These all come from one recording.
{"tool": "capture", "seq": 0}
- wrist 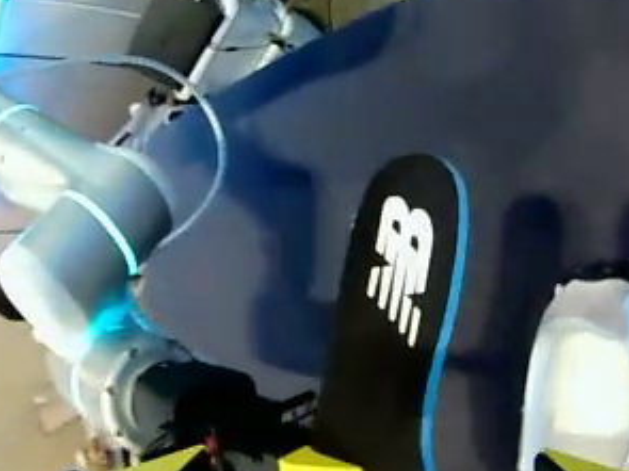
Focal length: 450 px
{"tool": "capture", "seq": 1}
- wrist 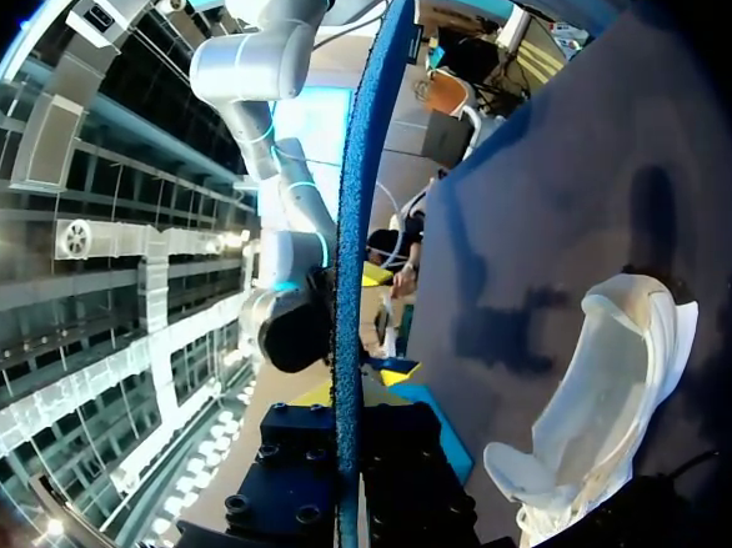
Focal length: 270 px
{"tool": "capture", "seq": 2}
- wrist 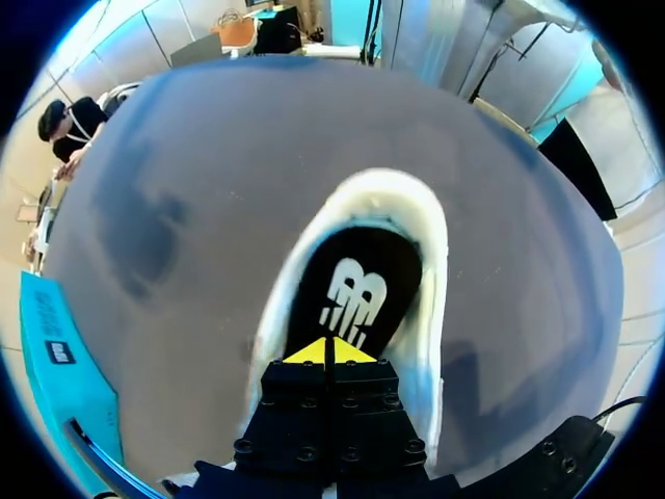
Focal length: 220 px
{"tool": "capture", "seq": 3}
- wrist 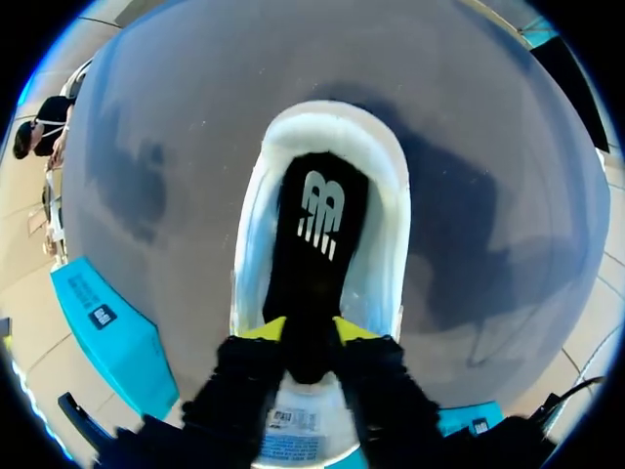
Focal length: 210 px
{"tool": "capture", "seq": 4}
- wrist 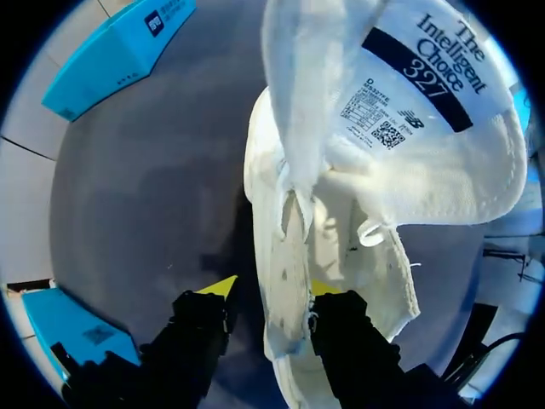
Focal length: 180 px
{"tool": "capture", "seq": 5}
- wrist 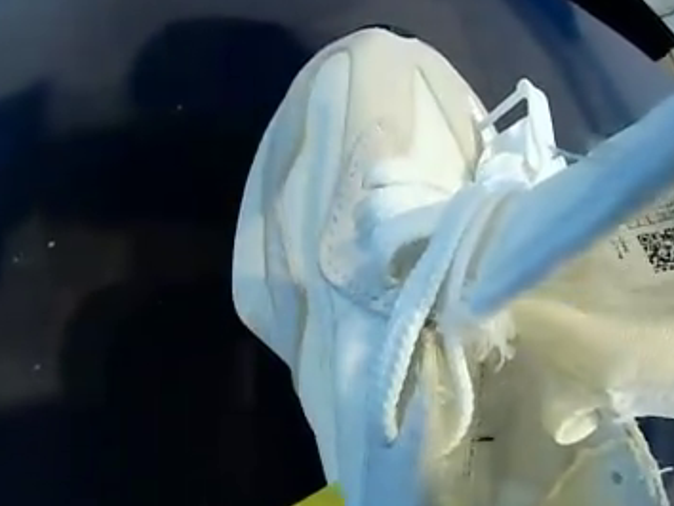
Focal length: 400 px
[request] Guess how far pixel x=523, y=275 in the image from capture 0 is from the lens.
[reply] 36 centimeters
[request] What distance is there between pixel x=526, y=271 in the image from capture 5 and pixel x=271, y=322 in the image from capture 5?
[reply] 8 centimeters
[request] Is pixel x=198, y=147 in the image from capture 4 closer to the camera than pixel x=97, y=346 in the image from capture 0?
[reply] yes
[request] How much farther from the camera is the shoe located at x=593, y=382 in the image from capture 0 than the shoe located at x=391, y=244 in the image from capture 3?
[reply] 17 centimeters
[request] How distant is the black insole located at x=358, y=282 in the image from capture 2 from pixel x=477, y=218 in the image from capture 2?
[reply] 18 centimeters
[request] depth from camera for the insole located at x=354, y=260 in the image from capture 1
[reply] 7 centimeters
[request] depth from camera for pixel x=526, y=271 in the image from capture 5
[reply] 6 centimeters
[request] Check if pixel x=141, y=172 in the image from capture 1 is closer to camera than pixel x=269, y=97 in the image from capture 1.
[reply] no
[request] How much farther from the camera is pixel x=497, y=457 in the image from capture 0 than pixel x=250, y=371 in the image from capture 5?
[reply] 22 centimeters
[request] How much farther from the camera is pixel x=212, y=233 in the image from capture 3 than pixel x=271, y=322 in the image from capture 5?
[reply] 8 centimeters
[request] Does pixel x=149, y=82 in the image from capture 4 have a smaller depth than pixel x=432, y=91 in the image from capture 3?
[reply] no
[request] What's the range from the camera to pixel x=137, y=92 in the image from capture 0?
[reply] 199 centimeters
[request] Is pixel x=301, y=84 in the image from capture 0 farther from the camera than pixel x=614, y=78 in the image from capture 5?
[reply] yes
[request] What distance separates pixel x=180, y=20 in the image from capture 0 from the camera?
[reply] 132 centimeters
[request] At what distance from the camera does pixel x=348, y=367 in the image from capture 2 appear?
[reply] 8 centimeters
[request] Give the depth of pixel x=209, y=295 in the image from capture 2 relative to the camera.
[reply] 18 centimeters
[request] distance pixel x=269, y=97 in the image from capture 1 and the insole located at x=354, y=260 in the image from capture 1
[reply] 39 centimeters
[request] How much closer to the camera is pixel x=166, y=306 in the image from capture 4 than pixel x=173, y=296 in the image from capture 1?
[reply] 488 centimeters
